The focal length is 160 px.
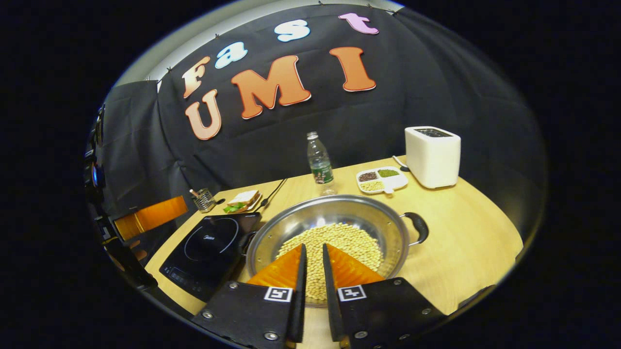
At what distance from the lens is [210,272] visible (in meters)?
0.209

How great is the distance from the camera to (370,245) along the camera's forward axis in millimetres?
250

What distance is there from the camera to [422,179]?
1.150ft

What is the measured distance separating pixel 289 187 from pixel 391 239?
0.462 metres

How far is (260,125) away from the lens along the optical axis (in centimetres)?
68.4

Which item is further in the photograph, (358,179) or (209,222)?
(358,179)

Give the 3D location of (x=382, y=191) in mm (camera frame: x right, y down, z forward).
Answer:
(206, 45, 420)

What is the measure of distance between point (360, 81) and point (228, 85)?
2.133 feet

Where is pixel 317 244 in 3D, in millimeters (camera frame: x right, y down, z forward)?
(10, 151, 289)

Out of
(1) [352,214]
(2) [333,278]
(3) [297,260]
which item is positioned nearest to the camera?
(2) [333,278]

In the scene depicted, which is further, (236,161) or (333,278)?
(236,161)

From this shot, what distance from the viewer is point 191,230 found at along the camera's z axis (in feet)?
1.136

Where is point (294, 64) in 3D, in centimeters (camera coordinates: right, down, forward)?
(-7.9, -59.5, 52.8)

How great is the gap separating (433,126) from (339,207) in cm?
72.4

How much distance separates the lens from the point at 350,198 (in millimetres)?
323

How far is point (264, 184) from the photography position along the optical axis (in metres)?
0.706

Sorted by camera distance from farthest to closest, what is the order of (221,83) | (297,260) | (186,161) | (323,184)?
(186,161), (221,83), (323,184), (297,260)

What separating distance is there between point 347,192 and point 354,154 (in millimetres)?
317

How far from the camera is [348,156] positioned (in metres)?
0.726

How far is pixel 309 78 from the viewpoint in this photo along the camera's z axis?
0.566 meters

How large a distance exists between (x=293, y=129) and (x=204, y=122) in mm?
521

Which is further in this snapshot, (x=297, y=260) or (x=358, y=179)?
(x=358, y=179)

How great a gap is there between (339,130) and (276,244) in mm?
589
